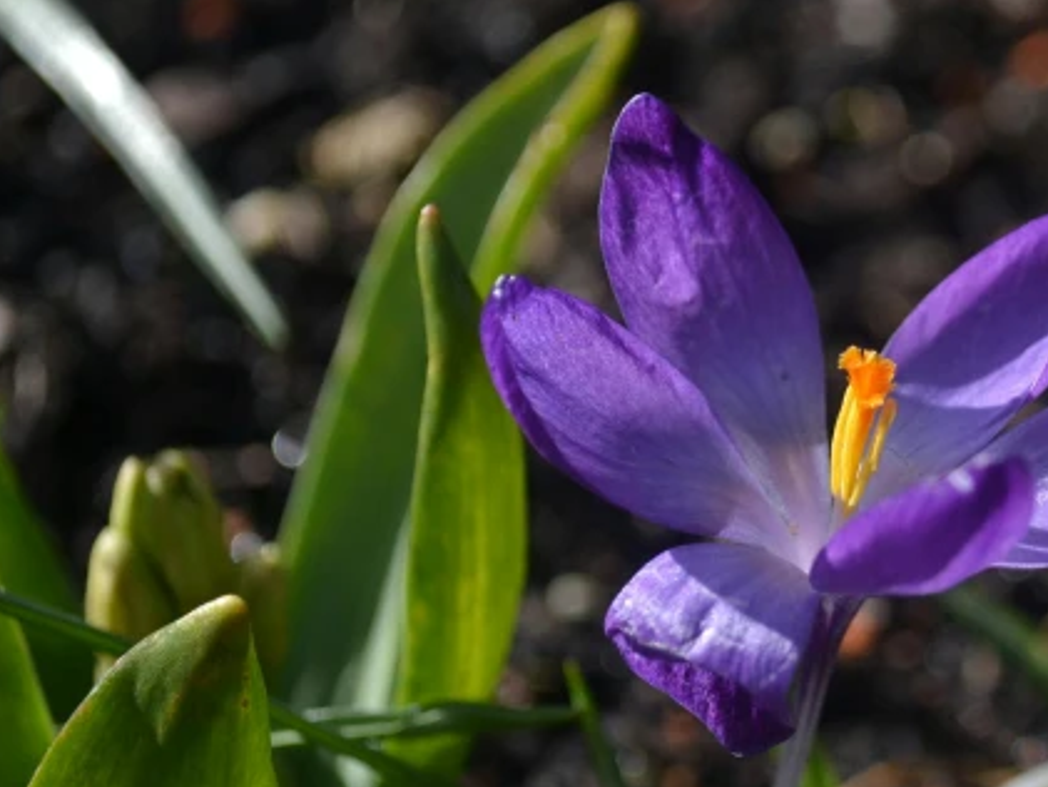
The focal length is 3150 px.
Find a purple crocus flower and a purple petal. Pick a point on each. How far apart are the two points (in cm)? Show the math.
Purple crocus flower: pixel (862, 476), depth ≈ 27.2 cm
Purple petal: pixel (718, 295), depth ≈ 26.8 cm
Gap across the image ≈ 2.0 cm
Depth gap = 27.2 - 26.8 = 0.4 cm
Distance = √(gap across the image² + depth gap²) = √(2.0² + 0.4²) = 2.0 cm
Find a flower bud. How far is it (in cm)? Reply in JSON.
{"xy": [177, 559], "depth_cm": 29.6}
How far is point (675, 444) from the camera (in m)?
0.26
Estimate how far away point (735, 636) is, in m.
0.25
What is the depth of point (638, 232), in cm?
26.4
